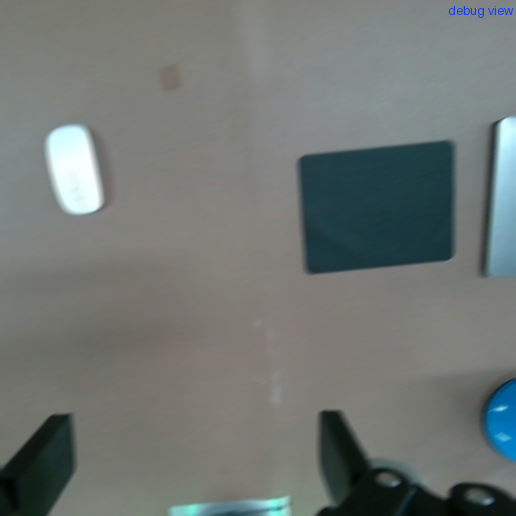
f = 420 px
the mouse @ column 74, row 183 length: 4.6 inches
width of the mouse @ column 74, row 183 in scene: 2.4 inches
